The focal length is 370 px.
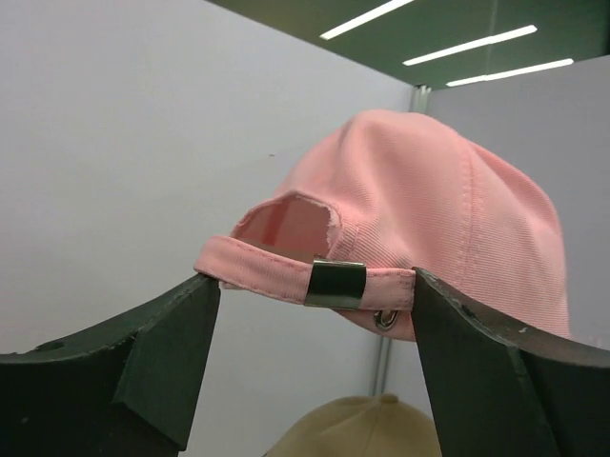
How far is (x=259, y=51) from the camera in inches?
26.06

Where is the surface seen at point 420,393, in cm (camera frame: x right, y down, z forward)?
(26.9, 39.9, 89.6)

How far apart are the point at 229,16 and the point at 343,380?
832 mm

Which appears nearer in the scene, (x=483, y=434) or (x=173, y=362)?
(x=483, y=434)

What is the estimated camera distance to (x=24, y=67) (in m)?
0.486

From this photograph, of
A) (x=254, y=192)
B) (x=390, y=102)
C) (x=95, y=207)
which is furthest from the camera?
(x=390, y=102)

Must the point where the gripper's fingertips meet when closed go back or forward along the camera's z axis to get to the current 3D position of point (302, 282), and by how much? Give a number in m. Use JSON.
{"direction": "back", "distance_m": 0.022}

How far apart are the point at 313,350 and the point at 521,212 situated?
2.483 ft

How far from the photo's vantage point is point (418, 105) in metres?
0.891

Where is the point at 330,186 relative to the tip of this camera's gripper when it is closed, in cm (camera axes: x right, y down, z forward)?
(0.8, -3.7, 0.7)

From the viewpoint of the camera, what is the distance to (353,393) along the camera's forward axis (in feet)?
3.151

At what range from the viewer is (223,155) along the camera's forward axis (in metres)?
0.659

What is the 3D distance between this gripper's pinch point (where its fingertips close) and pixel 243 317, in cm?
63.1

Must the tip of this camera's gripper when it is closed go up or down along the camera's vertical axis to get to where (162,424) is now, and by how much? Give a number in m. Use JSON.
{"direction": "down", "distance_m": 0.031}

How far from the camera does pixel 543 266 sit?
16.5 centimetres

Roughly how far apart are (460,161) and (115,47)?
565 mm

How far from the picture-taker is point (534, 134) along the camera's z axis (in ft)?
2.288

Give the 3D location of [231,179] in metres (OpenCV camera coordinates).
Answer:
(-0.143, -0.090, 0.675)

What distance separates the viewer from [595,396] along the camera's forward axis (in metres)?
0.051

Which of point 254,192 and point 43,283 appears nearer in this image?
point 43,283

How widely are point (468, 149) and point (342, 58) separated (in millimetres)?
674

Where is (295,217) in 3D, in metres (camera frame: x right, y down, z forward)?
(-0.006, -0.005, 0.162)

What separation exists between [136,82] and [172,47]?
0.081 meters

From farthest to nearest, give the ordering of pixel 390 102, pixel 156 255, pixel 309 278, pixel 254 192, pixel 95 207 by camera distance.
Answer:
pixel 390 102, pixel 254 192, pixel 156 255, pixel 95 207, pixel 309 278

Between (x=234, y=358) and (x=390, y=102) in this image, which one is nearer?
(x=234, y=358)

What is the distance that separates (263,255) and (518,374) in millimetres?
86

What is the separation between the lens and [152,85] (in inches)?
22.57
